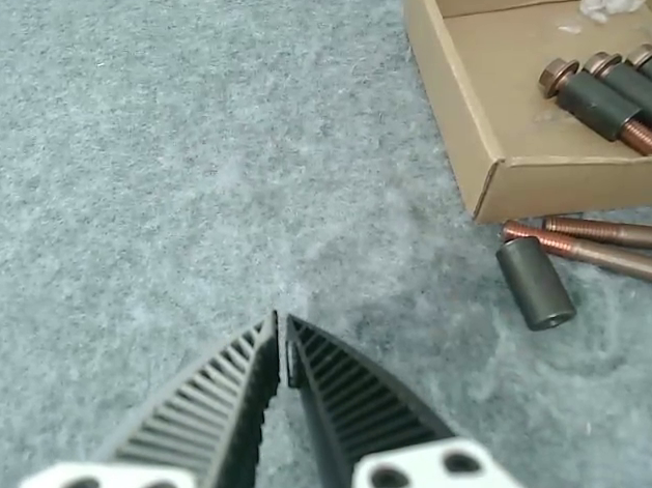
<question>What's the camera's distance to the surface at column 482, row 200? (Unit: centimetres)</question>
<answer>17.9 centimetres.</answer>
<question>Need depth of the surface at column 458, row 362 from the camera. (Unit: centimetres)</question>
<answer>16.5 centimetres.</answer>
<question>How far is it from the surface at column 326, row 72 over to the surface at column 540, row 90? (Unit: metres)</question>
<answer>0.105 metres.</answer>
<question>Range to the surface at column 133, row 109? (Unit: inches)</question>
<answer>9.3 inches.</answer>
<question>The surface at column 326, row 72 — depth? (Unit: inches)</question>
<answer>9.3 inches.</answer>
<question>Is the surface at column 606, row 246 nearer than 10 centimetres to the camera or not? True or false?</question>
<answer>False.</answer>
